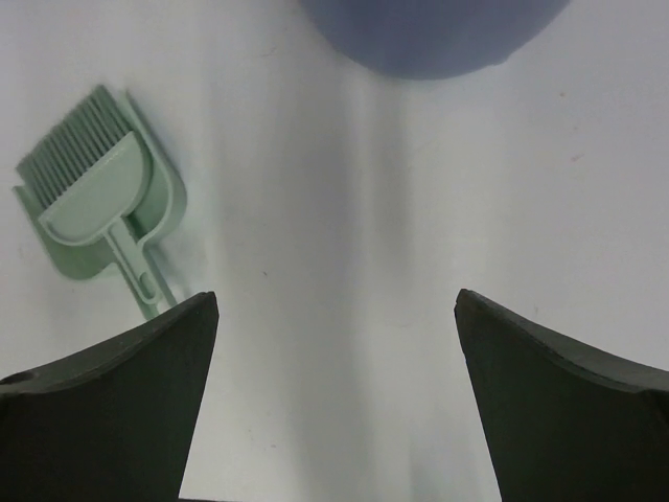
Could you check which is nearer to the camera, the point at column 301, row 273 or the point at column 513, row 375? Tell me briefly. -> It's the point at column 513, row 375.
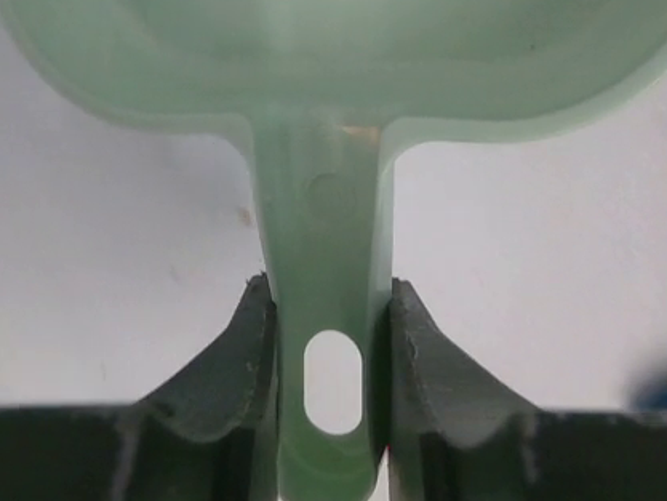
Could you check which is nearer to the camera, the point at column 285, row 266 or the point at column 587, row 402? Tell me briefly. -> It's the point at column 285, row 266.
